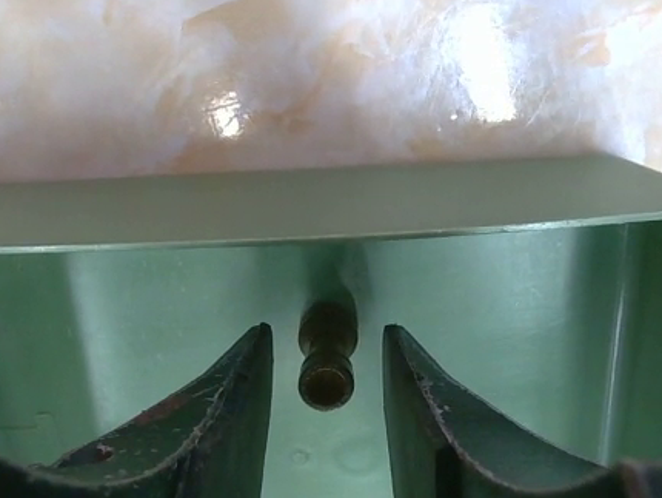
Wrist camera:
The range from the camera to the spot at (645,10) is 14.3cm.
Relative to the camera, the spot at (533,378) sits at a depth of 17.5cm.
From where the picture was taken, the spot at (174,30) is about 14.6cm away.
